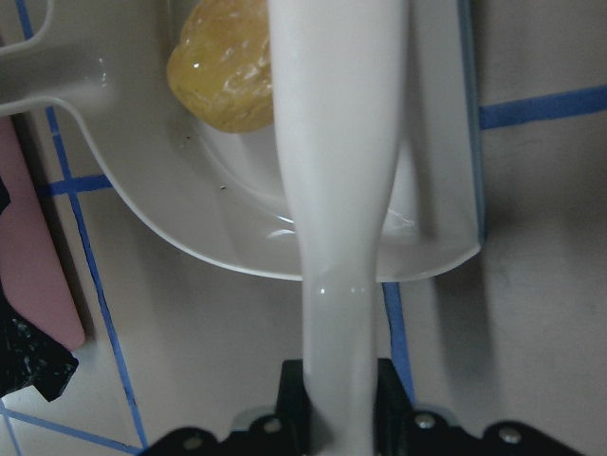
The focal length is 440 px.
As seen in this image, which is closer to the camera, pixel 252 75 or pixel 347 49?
pixel 347 49

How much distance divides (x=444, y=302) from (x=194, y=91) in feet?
0.504

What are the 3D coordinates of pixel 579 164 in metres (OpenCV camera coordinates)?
(0.108, -0.024, 0.175)

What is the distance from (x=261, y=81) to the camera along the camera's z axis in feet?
0.589

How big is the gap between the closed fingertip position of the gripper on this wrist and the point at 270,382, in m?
0.136

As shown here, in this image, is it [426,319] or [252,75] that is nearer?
[252,75]

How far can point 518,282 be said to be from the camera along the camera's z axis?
198 millimetres

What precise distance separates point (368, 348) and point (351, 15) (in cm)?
9.4

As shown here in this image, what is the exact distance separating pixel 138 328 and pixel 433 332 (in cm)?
22.1

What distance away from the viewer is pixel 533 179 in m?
0.184

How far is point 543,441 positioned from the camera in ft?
0.336

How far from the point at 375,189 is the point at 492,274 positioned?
105 mm

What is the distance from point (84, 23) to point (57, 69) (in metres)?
0.025

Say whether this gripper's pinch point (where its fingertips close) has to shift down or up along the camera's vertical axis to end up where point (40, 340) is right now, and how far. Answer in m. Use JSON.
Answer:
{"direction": "down", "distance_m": 0.025}

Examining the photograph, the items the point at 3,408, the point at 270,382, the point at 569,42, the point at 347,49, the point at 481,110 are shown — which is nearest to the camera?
the point at 347,49

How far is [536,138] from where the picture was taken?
0.180 metres

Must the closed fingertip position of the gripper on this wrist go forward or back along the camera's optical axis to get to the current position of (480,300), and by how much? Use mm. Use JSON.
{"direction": "forward", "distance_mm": 49}

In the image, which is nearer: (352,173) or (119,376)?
(352,173)

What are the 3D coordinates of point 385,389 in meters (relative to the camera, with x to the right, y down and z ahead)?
(0.024, 0.051, 0.135)

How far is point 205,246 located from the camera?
8.04 inches

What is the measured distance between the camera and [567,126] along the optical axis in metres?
0.174

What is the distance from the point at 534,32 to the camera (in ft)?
0.558

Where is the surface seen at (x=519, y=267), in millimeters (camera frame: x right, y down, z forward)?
(94, 19, 196)

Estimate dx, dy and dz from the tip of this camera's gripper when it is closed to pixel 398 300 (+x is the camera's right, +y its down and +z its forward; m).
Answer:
(0.036, -0.021, 0.068)

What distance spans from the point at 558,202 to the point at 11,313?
0.346 metres

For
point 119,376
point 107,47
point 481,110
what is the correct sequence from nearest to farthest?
1. point 481,110
2. point 107,47
3. point 119,376

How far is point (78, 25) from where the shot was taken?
0.197 m
